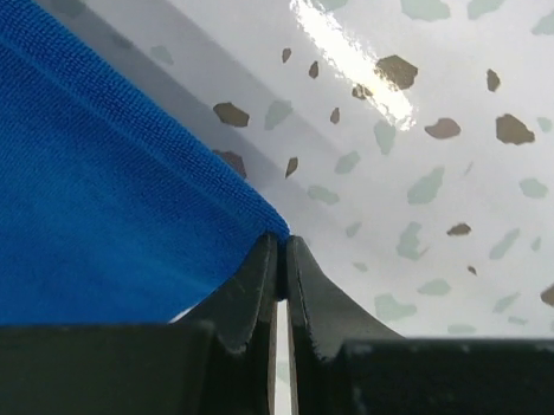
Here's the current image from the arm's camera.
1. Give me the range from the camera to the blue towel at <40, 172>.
The depth is 15.9 centimetres.
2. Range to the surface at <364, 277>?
Estimated at 21.2 centimetres.
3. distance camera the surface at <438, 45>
Around 16.9 centimetres.
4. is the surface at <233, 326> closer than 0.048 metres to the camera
No
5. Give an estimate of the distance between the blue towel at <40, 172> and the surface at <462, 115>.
Best guess: 15.7 centimetres.
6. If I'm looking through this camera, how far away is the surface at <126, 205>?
Approximately 16.0 centimetres.
